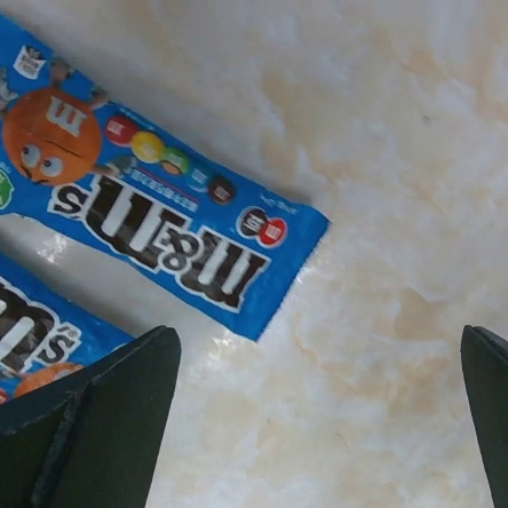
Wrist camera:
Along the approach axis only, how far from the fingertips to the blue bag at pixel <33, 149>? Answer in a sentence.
In the pointing direction, the distance still to close between the jaws and the blue bag at pixel <33, 149> is 5.5 cm.

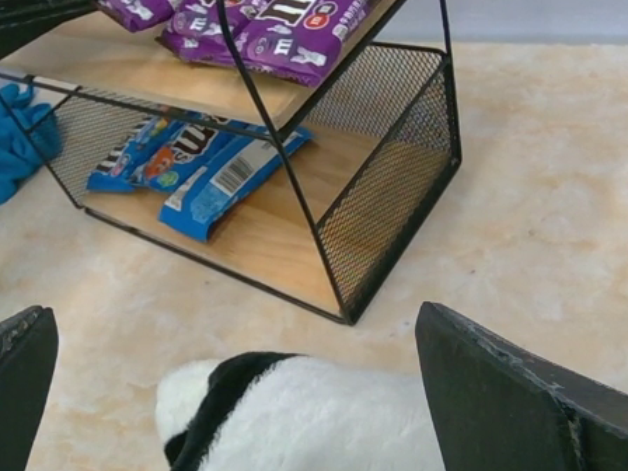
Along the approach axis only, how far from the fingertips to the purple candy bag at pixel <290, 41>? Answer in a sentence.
In the pointing direction, the distance still to close between the jaws and the purple candy bag at pixel <290, 41> is 17.3 cm.

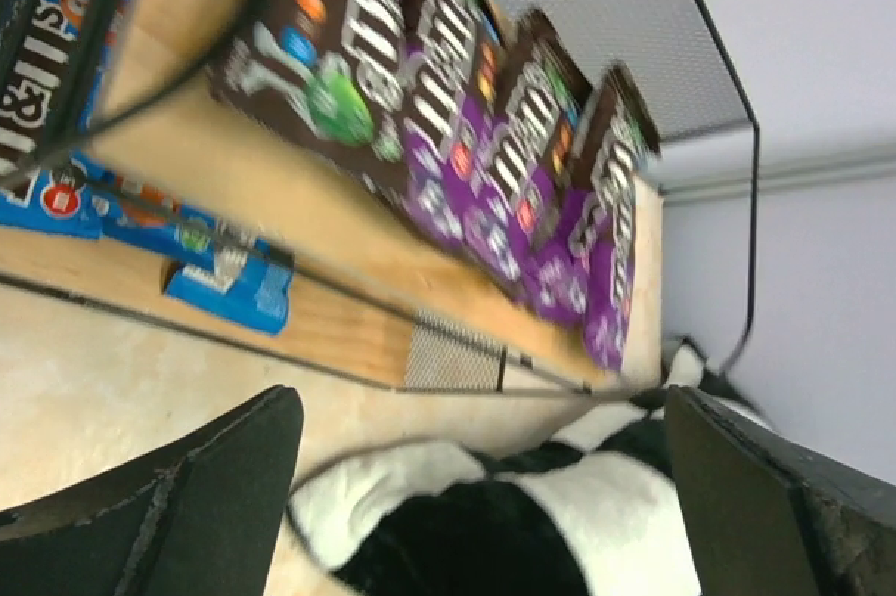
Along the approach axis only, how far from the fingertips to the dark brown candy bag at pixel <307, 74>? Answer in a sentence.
In the pointing direction, the distance still to close between the jaws and the dark brown candy bag at pixel <307, 74> is 7.4 cm.

